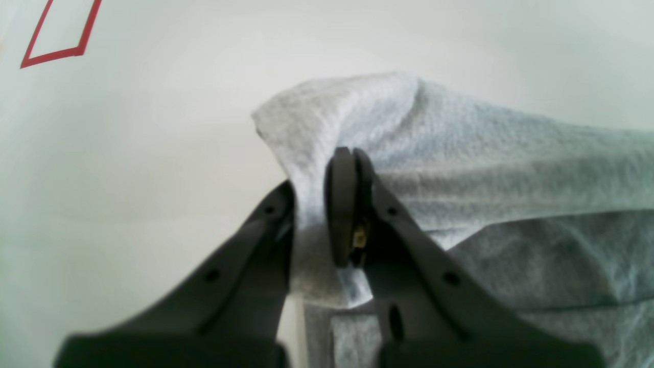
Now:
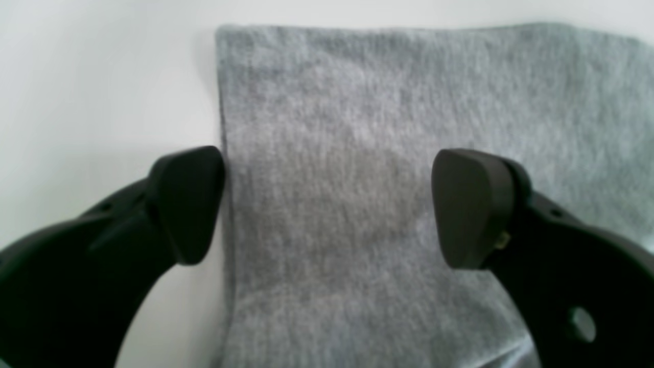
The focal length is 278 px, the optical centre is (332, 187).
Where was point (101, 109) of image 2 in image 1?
[282, 42]
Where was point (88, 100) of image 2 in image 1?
[275, 39]
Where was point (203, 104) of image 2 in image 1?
[336, 36]
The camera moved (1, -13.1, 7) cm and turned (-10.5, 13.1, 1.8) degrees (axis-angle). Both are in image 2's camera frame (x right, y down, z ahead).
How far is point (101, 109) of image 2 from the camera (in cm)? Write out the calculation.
Same point in image 1: (282, 42)
Lens distortion: small
Without the rotation = (282, 42) rotated by (10.5, -13.1, -1.8) degrees = (194, -43)
Disparity in y = -43 − 109 = -152 px
Pixels from centre = -43 − 187 = -230 px
Depth = (focal length × move down − pixels from centre × move ahead) ÷ disparity = (278 × (-13.1) − (-230) × 7) ÷ (-152) = (-3641.8 − (-1610)) ÷ (-152) = -2031.8 ÷ (-152) = 13.4 cm
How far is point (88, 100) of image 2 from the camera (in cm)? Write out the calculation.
Same point in image 1: (275, 39)
Lens distortion: small
Without the rotation = (275, 39) rotated by (10.5, -13.1, -1.8) degrees = (184, -49)
Disparity in y = -49 − 100 = -149 px
Pixels from centre = -49 − 187 = -236 px
Depth = (focal length × move down − pixels from centre × move ahead) ÷ disparity = (278 × (-13.1) − (-236) × 7) ÷ (-149) = (-3641.8 − (-1652)) ÷ (-149) = -1989.8 ÷ (-149) = 13.4 cm
